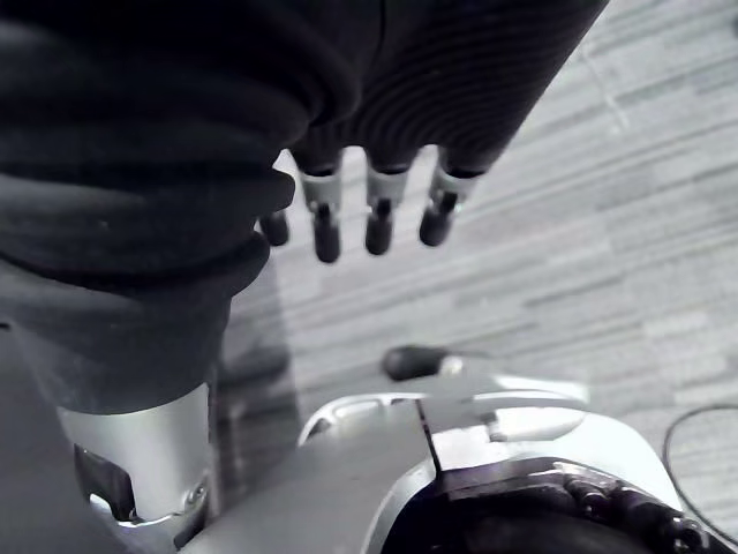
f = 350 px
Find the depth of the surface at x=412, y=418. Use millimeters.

172 mm

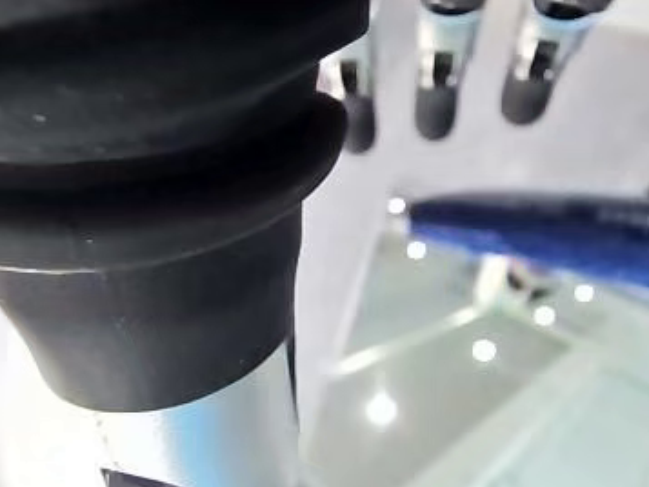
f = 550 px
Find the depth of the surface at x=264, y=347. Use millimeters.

78 mm

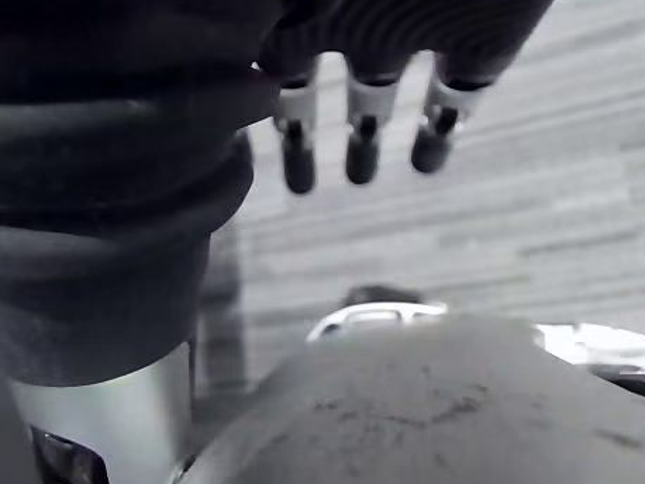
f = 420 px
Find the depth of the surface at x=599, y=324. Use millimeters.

529 mm

